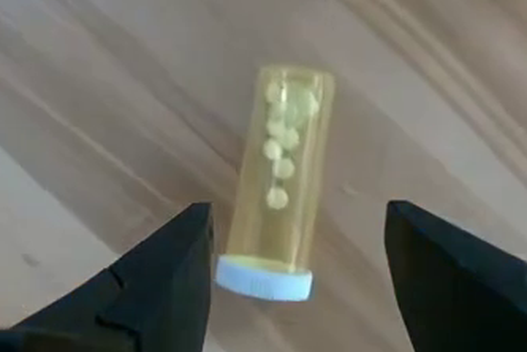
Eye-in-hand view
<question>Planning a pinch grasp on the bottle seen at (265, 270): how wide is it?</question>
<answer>I'd say 25 mm.</answer>
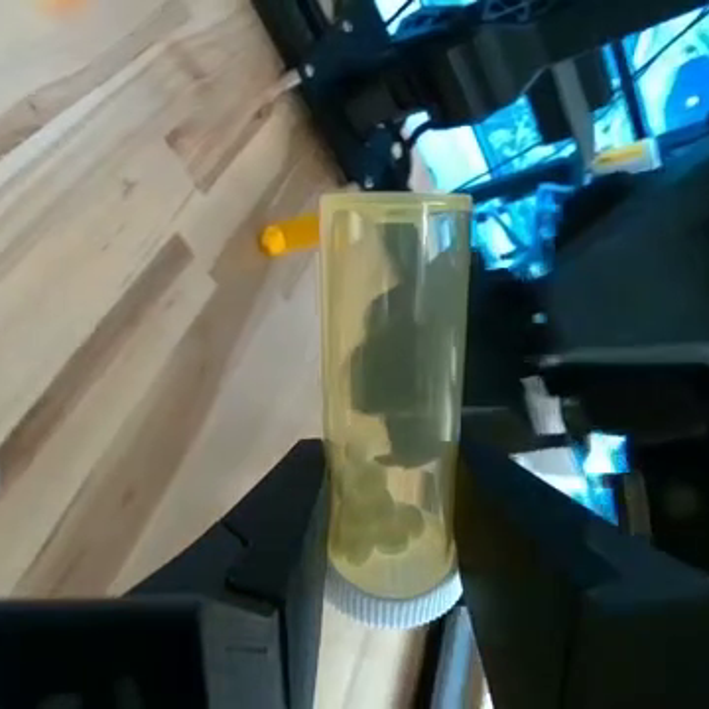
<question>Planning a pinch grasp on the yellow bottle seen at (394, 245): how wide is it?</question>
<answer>I'd say 20 mm.</answer>
